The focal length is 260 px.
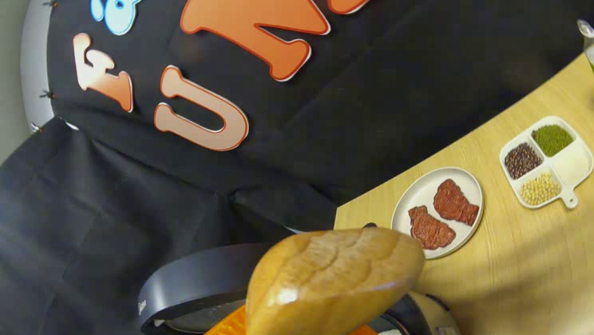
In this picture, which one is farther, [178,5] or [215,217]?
[215,217]

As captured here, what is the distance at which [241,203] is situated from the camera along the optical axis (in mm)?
854

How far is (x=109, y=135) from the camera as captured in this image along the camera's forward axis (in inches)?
27.77

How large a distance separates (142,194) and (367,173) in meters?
0.770

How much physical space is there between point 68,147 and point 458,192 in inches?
48.93

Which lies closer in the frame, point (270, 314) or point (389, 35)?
point (270, 314)

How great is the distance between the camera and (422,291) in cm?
35.8

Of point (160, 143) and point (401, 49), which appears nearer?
point (401, 49)

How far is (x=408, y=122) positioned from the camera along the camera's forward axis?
52.6 centimetres

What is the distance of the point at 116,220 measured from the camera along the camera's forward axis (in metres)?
0.691

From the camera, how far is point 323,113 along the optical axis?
0.563m

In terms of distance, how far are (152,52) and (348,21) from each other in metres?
0.447

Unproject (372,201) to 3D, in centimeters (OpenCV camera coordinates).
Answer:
(20.5, 10.1, 66.7)

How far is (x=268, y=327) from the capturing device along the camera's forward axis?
0.062 m

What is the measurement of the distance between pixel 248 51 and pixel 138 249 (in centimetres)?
73.9

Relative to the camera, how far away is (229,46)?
469mm

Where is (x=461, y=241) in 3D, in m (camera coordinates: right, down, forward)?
(0.266, 0.131, 0.335)
